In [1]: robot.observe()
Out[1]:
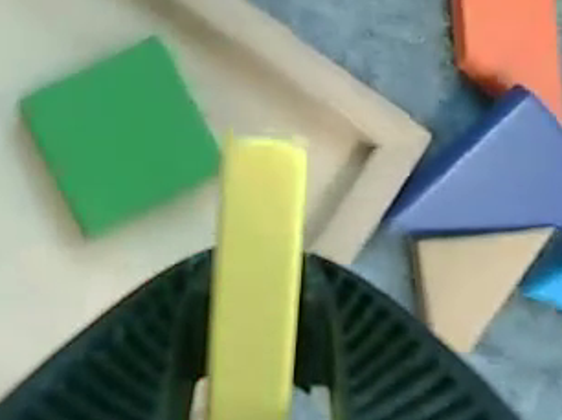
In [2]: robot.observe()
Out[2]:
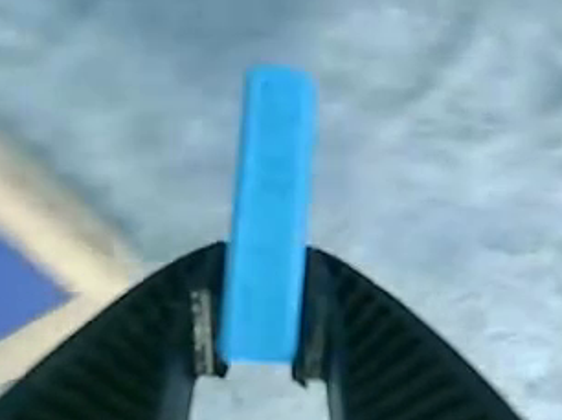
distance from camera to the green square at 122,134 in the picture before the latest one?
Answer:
about 18.3 cm
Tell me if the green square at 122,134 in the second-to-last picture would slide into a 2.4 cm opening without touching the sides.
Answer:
no
